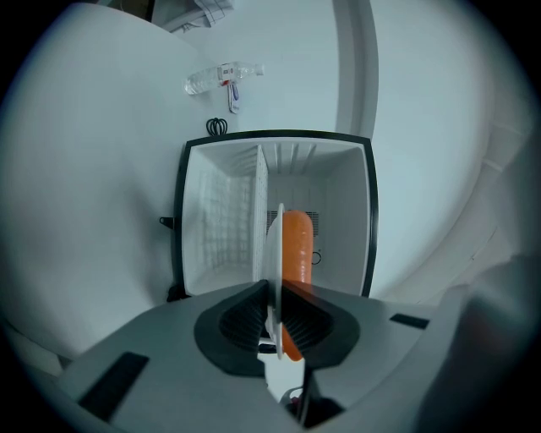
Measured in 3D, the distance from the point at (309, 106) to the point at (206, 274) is 0.910 m.
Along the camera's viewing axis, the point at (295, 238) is 0.126 m out.
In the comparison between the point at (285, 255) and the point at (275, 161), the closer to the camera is the point at (285, 255).
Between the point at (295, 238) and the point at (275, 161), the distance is 0.290 m.
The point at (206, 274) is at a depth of 0.332 m.
